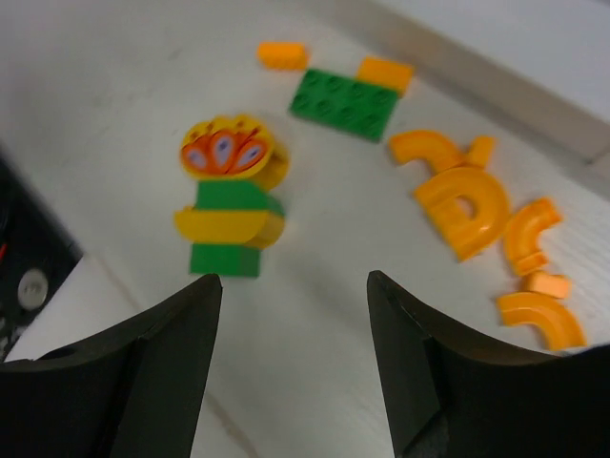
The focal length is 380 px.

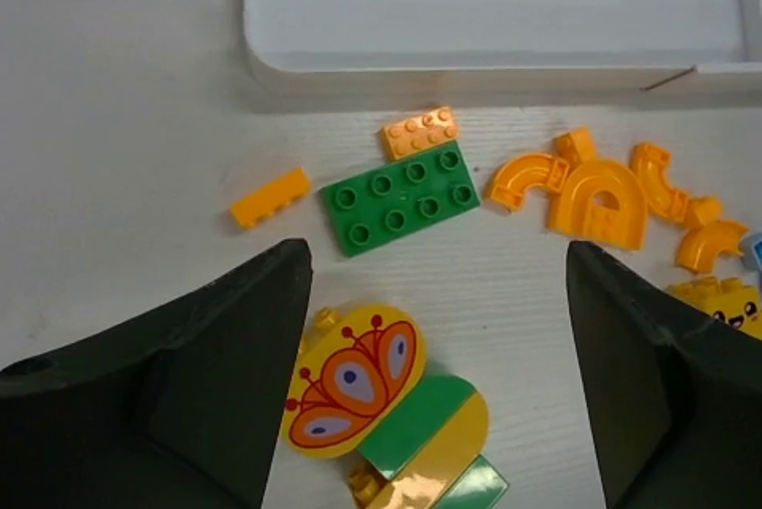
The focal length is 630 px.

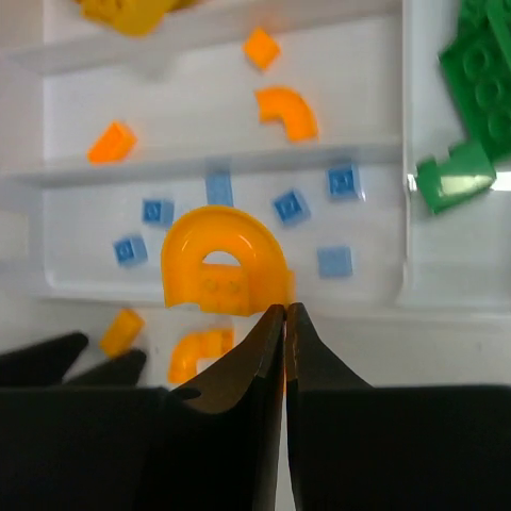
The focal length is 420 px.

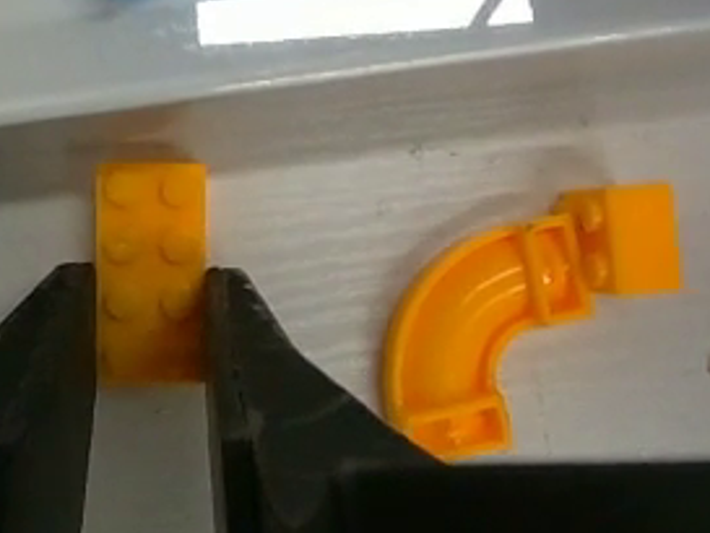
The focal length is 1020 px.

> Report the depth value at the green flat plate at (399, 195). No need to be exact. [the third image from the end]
10 inches
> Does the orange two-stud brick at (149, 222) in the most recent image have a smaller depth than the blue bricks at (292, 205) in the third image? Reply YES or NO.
YES
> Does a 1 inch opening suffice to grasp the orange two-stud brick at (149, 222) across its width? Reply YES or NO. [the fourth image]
YES
